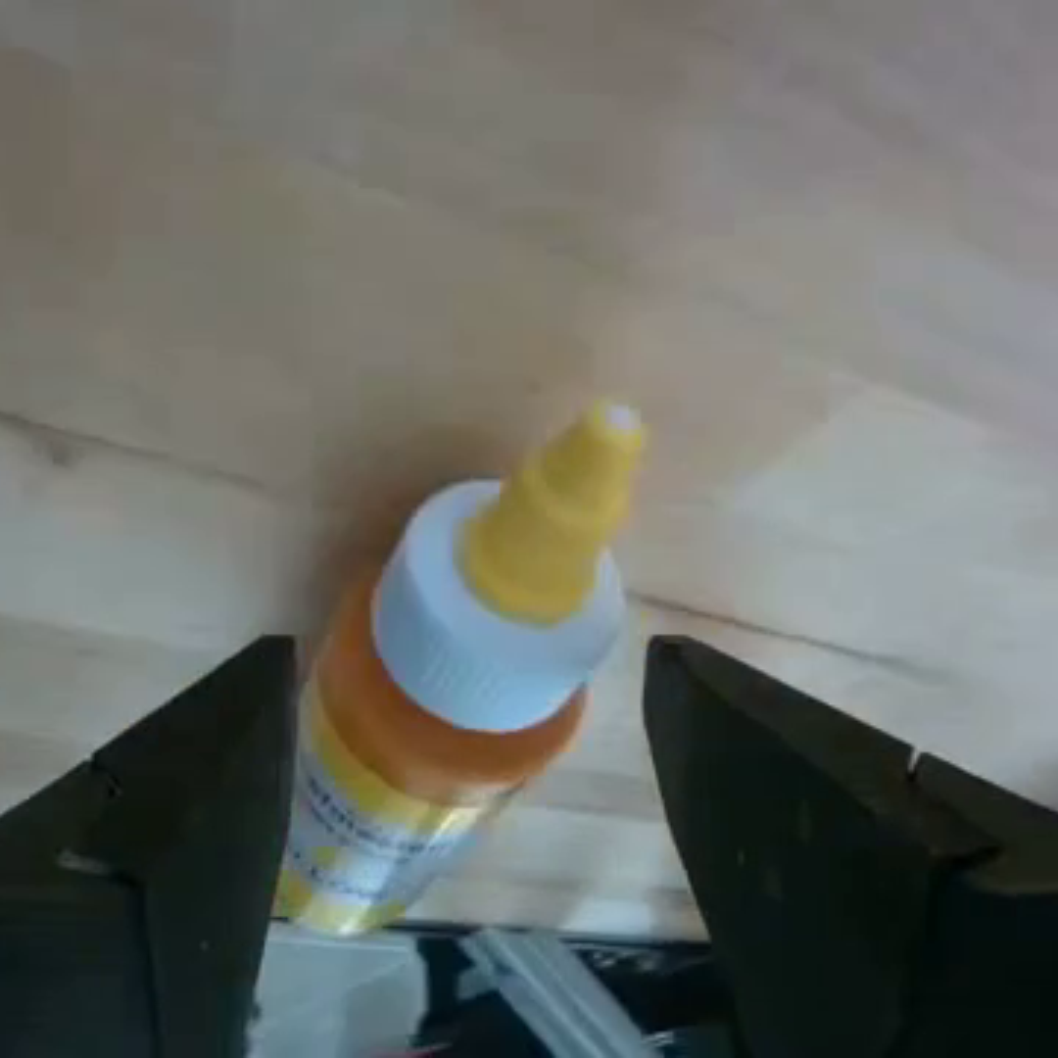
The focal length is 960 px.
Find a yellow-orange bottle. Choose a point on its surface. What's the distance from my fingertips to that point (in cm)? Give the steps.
Where the fingertips would meet: at (493, 687), depth ~ 10.9 cm
Yellow-orange bottle: at (474, 633), depth ~ 10.5 cm
Forward = object depth - fingertip depth = 10.5 - 10.9 = -0.4 cm
Right of the fingertips ~ -0.2 cm
Down from the fingertips ~ -0.7 cm
Total distance = sqrt(forward**2 + right**2 + down**2) = sqrt((-0.4)**2 + (-0.2)**2 + (-0.7)**2) = 0.8 cm
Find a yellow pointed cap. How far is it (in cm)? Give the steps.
Position in the image: (533, 542)
Edge pixels: (487, 604), (645, 434)
Apparent size = sqrt((645 - 487)**2 + (604 - 434)**2) = 232 px
Real size ~ 2.5 cm
Distance from the camera = focal length * real size / apparent size = 960 * 2.5 / 232 = 10.3 cm
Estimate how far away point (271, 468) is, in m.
0.119
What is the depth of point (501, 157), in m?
0.085
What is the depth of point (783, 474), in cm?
12.4
